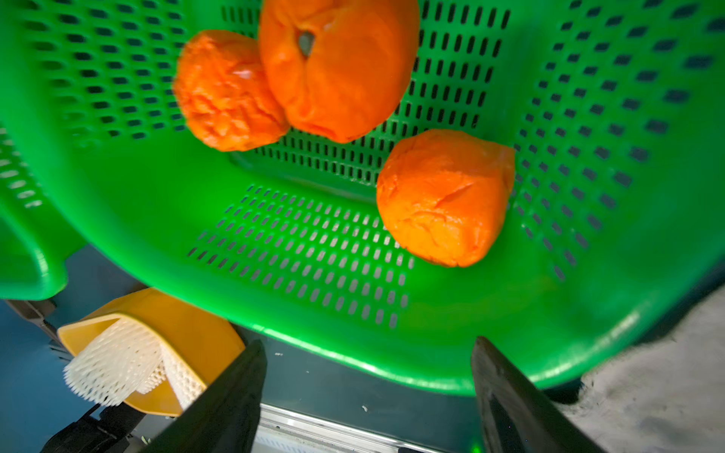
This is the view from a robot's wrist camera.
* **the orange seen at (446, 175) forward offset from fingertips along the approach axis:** 4.4 cm
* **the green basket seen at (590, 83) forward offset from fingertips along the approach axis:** 4.4 cm
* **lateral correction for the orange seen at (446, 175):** right
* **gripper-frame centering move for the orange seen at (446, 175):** right by 3.6 cm; up by 5.2 cm
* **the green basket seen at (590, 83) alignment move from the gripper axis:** right by 8.5 cm; up by 8.6 cm
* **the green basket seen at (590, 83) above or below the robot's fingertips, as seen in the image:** above
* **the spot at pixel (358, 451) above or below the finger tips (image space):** below
